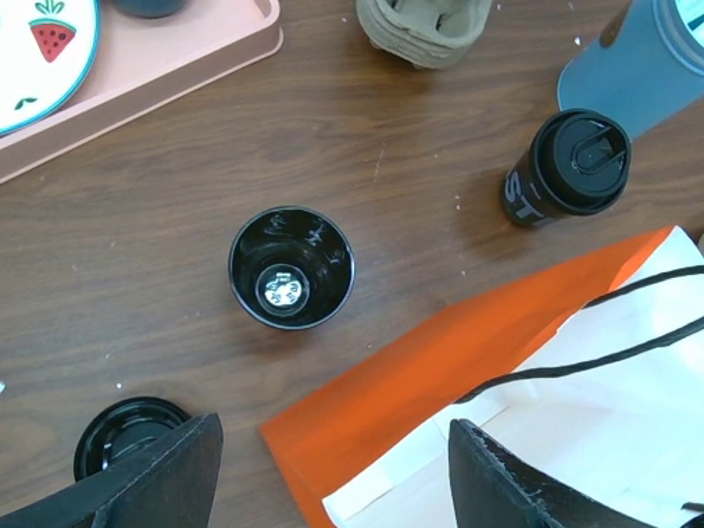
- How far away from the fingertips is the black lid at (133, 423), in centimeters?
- 31.5 centimeters, roughly.
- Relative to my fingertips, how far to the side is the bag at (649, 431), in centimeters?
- For the bag at (649, 431): 14.9 centimeters to the right.
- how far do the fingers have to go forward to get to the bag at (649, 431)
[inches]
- 2.4 inches along the approach axis.
